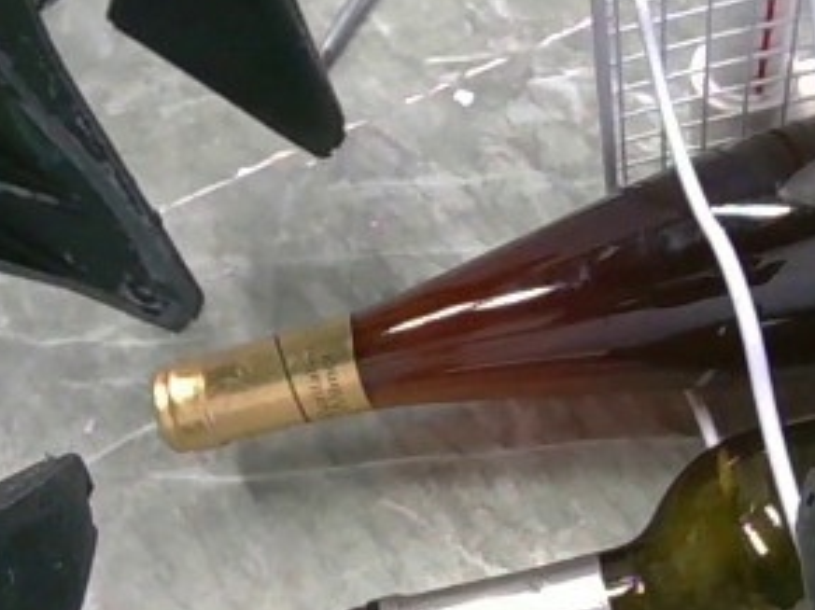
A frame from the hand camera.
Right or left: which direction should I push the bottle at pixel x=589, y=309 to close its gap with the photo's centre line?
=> left
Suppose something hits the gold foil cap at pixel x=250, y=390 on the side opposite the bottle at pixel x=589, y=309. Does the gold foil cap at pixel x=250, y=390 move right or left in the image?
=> right
